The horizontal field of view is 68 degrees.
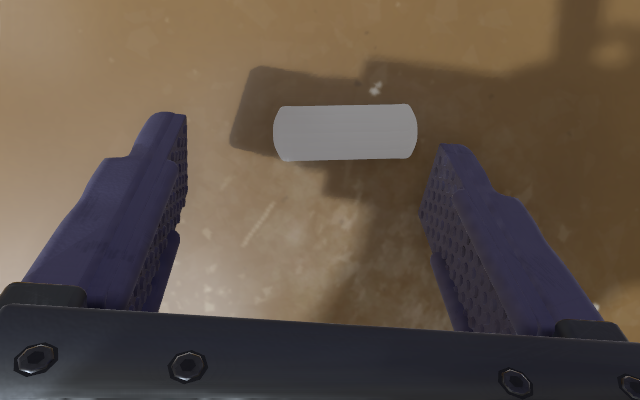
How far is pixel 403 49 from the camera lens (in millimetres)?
190

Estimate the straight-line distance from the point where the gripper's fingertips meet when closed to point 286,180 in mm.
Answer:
41

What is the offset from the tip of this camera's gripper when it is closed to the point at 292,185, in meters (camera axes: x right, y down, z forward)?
(-0.008, 0.005, 0.039)

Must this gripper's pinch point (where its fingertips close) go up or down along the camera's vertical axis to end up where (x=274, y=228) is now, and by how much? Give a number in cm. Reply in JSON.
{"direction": "down", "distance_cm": 2.2}

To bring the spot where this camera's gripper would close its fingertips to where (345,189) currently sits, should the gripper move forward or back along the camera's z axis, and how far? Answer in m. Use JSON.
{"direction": "forward", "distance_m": 0.041}

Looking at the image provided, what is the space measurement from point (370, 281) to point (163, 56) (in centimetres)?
12.2

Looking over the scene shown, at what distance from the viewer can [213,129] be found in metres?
0.188

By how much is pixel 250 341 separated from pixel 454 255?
8.1 cm

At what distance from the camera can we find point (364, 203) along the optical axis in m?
0.195

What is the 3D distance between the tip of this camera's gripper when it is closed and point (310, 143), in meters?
0.039

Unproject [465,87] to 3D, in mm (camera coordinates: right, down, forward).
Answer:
(59, -46, 193)

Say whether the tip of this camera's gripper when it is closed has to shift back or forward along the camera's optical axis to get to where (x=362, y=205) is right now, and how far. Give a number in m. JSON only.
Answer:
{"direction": "forward", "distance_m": 0.042}

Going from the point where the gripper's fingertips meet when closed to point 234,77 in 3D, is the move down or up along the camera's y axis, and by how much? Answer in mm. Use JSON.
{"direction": "up", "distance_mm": 38}

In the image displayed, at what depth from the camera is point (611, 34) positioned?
0.639 feet

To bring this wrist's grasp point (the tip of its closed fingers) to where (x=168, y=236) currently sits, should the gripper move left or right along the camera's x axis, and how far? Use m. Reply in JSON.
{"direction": "left", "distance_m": 0.038}

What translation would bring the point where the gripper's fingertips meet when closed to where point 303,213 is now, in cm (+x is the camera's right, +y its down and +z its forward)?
(-0.4, 1.6, 4.1)

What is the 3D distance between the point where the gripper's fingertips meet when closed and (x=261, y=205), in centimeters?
4.6

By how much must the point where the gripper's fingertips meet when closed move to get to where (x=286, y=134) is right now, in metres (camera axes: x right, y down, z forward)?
(-0.010, -0.016, 0.036)

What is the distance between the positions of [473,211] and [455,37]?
10.0 cm

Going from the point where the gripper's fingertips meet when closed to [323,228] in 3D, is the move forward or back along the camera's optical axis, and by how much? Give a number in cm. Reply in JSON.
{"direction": "forward", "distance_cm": 4.2}
